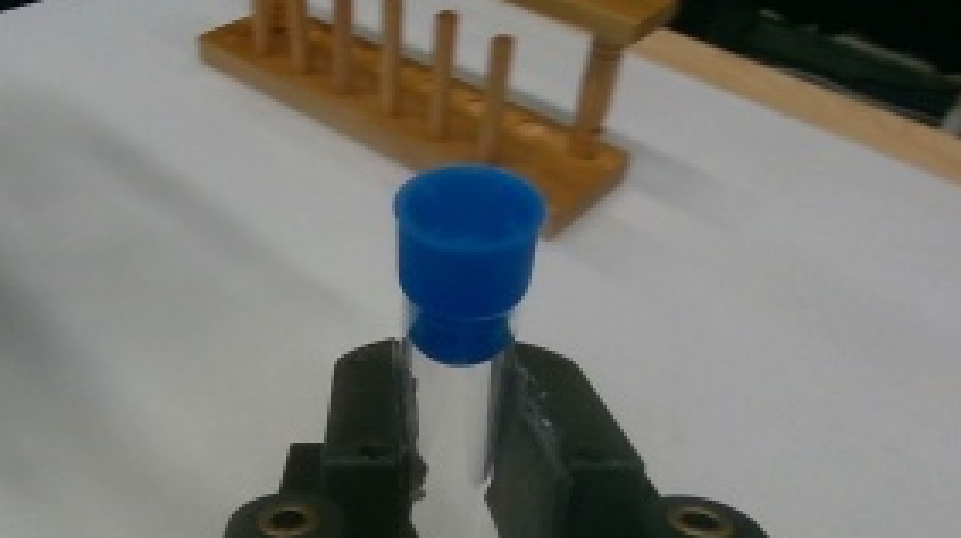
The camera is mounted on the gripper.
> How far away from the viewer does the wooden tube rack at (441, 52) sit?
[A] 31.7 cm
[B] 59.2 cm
A
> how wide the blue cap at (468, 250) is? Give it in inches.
0.5 in
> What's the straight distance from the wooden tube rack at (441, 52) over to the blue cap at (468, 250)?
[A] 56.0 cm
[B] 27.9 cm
B
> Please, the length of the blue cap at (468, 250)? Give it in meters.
0.021 m
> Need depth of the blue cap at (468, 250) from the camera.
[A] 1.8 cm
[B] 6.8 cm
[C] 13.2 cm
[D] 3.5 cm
B
